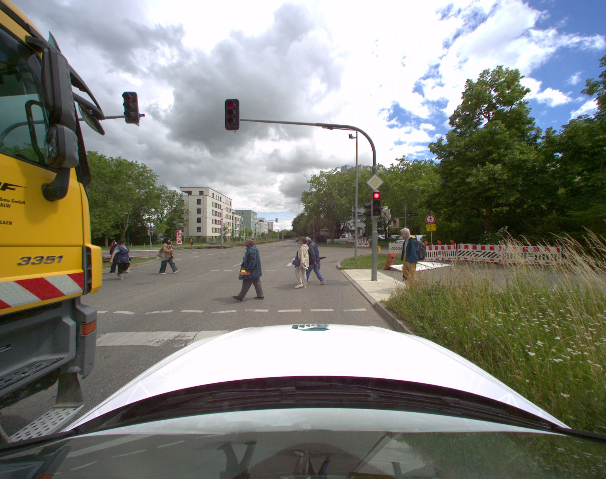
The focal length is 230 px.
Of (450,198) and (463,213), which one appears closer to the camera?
(450,198)

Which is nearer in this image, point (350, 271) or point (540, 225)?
point (350, 271)

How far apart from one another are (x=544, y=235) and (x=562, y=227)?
2600 millimetres

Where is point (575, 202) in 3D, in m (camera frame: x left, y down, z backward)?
(-13.27, -1.75, -11.22)

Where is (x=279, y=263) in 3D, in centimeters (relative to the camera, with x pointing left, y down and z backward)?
(168, 152, -1394)

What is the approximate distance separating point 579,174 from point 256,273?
1685cm

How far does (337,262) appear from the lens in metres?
12.8

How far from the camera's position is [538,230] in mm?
12063

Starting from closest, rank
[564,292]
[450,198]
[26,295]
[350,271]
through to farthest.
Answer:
[26,295] < [564,292] < [350,271] < [450,198]

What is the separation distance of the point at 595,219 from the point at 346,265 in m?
11.2

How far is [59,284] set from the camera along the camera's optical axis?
152cm

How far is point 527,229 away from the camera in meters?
14.1

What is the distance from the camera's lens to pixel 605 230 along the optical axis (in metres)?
10.2

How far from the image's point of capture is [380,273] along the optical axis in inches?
372

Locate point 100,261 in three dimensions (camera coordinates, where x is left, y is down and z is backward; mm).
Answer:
(1550, 173, -1698)

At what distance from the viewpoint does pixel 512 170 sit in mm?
12315

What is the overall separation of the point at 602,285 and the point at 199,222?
78.8 meters

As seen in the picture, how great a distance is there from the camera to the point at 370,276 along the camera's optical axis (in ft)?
28.7

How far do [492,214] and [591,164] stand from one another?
492cm

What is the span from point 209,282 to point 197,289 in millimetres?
1168

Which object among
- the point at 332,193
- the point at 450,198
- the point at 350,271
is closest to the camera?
the point at 350,271

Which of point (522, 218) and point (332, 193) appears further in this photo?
point (332, 193)

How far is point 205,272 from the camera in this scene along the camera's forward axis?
10.6m
